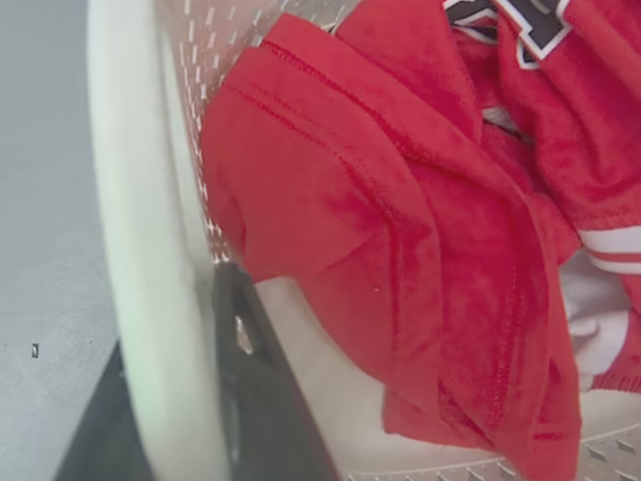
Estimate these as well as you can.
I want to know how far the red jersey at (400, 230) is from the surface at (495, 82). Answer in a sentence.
I get 70 mm.

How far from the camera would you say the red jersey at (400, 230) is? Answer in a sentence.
That's 229 mm.

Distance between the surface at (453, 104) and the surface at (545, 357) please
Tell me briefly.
Roughly 105 mm in a straight line.

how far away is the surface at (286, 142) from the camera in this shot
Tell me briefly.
About 230 mm.

